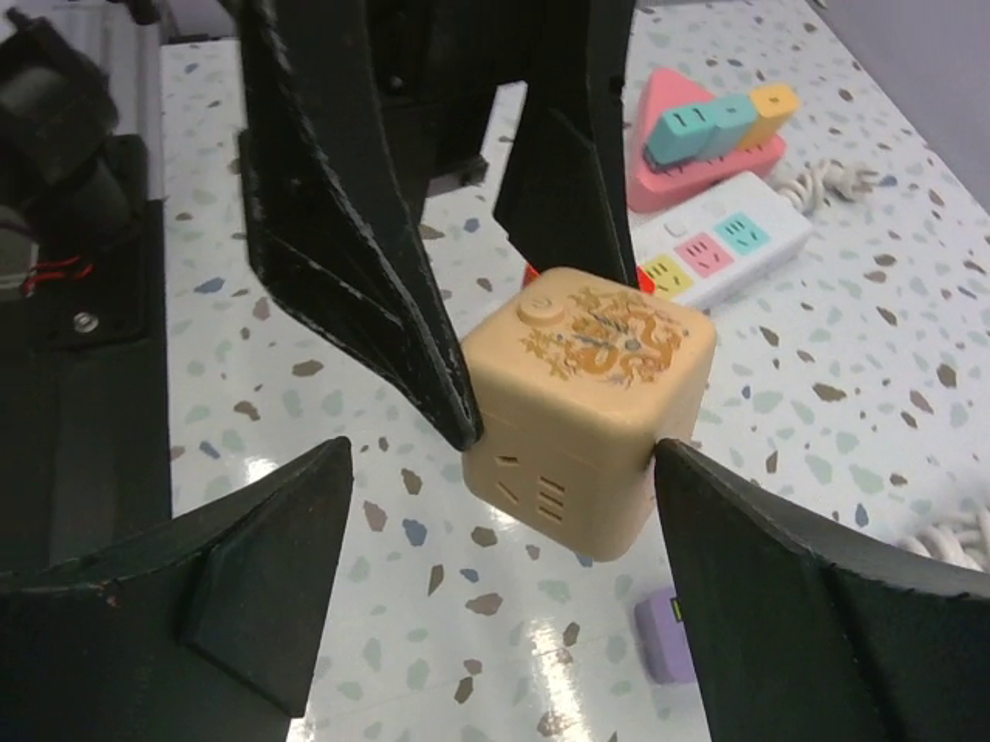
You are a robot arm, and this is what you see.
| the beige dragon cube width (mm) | 48 |
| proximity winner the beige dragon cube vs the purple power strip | beige dragon cube |
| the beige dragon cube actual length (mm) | 73 |
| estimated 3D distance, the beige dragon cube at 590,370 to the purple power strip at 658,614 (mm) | 231 |
